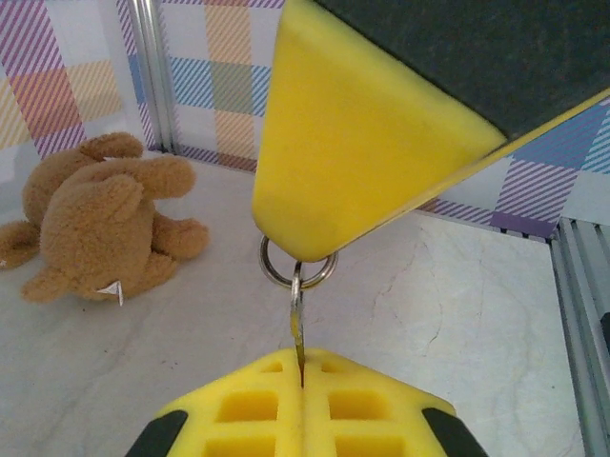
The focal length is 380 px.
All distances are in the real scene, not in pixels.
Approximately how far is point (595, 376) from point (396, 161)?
0.395m

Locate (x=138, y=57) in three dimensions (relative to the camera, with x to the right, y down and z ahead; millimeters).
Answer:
(-301, -322, 694)

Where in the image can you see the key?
(297, 324)

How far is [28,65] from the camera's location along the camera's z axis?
52.7 centimetres

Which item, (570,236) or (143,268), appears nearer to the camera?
(143,268)

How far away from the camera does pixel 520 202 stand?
22.45 inches

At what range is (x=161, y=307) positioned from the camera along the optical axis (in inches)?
14.98

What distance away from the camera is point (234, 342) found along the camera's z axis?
0.347 meters

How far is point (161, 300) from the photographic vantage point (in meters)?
0.390

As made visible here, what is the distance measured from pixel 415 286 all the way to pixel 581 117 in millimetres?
329

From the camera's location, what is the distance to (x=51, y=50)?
1.812ft

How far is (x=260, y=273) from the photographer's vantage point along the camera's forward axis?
16.93 inches

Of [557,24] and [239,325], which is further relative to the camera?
[239,325]

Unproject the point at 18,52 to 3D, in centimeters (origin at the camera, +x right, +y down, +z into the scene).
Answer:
(-38.8, -24.5, 51.2)

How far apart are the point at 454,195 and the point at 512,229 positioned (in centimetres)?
10.5

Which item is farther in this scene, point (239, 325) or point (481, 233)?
point (481, 233)

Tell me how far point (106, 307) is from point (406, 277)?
32.6 centimetres

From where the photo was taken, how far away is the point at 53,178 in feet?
1.383
